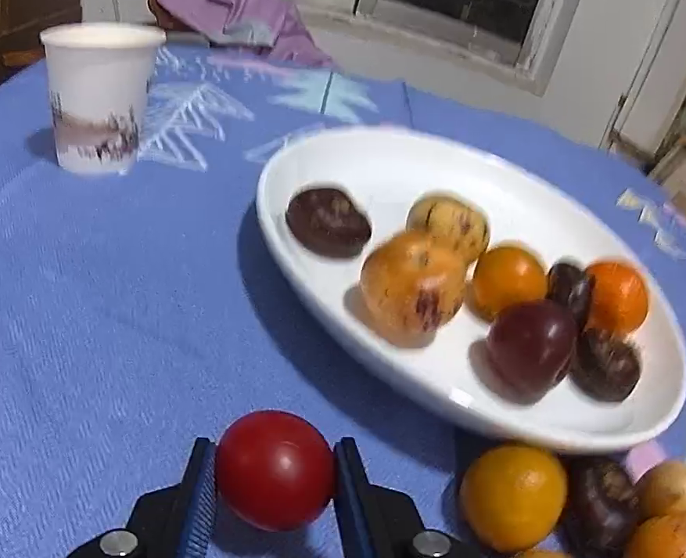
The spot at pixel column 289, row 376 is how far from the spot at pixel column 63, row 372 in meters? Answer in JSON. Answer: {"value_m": 0.086}
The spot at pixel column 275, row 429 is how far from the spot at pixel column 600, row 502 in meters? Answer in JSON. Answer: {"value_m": 0.133}
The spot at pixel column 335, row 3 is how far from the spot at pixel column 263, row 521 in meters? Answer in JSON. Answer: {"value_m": 1.481}
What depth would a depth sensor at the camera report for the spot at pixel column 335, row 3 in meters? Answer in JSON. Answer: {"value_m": 1.285}
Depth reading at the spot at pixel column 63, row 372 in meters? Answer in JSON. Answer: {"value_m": 0.150}
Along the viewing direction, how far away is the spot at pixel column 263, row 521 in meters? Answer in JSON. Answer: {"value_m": 0.102}
